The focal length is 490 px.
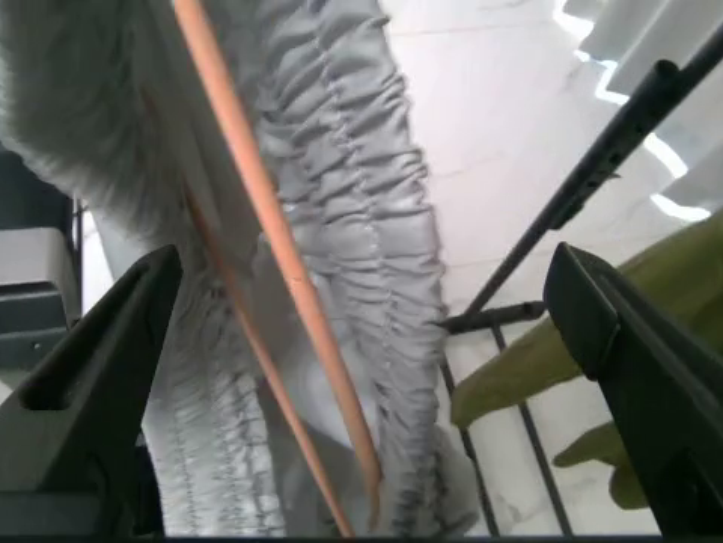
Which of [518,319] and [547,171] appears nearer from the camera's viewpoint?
[518,319]

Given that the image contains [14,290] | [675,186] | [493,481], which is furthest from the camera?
[675,186]

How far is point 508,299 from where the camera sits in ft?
3.91

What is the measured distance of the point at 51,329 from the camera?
0.37 metres

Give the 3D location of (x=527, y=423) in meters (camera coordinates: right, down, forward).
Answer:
(0.358, 0.326, 1.069)

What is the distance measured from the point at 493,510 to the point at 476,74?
1200 mm

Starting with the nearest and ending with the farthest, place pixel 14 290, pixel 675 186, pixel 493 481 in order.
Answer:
1. pixel 14 290
2. pixel 493 481
3. pixel 675 186

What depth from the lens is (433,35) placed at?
1.56 metres

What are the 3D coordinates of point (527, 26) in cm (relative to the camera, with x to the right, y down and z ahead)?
(54.0, -79.8, 160.8)

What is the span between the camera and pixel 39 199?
0.39m

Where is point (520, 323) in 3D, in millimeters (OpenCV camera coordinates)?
(369, 121, 1158)

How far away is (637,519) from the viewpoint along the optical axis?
1.01m

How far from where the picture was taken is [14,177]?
39.4cm

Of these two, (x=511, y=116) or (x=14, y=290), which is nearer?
(x=14, y=290)

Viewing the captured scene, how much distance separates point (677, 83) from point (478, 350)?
735mm

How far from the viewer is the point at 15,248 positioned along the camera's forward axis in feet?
1.20

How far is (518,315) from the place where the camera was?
1154 millimetres

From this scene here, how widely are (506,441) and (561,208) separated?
0.58 metres

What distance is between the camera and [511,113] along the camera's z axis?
1445 mm

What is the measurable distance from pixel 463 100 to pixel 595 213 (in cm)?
49.3

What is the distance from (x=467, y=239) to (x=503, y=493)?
592mm

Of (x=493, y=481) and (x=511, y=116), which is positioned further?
(x=511, y=116)

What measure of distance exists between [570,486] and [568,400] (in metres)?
0.18
